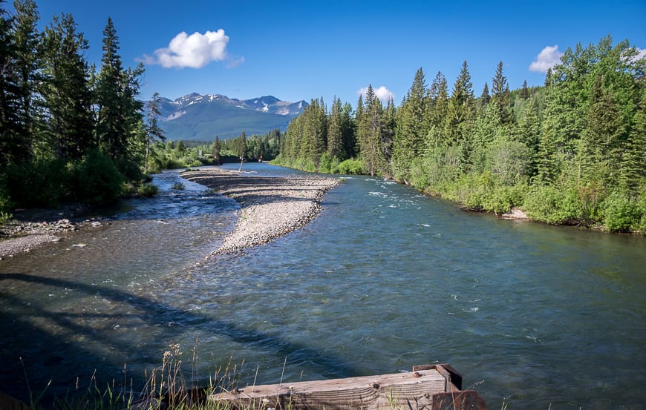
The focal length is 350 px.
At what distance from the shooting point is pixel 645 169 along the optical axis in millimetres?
24078

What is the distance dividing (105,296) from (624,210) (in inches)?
1059

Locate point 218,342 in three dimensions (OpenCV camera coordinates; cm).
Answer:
(-253, 333, 857)

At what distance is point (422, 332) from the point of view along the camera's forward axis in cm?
925

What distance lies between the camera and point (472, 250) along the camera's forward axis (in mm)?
17281

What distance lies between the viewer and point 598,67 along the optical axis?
117 feet

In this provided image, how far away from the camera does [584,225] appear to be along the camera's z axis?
2280 centimetres

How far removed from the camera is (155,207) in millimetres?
29406

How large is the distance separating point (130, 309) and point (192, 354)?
3.24m

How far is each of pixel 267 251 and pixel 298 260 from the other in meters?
2.08

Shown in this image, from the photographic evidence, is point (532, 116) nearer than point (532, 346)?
No

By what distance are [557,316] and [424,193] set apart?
32.0 m

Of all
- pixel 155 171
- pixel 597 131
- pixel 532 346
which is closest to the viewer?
pixel 532 346

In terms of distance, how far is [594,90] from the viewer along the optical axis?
3191 centimetres

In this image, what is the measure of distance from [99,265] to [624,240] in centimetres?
2633

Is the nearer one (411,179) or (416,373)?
(416,373)

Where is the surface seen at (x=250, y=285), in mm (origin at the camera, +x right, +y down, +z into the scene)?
(-2521, 2819, 12297)

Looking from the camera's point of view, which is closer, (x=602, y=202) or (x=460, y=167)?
(x=602, y=202)

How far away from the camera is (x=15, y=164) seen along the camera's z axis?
77.1 ft

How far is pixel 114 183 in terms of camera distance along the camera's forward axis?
2934 centimetres

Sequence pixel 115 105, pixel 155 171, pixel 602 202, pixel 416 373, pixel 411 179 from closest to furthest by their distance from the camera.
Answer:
pixel 416 373
pixel 602 202
pixel 115 105
pixel 411 179
pixel 155 171

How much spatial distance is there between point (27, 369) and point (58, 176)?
22.8m

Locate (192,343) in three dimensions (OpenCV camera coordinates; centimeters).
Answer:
(-314, 334, 850)
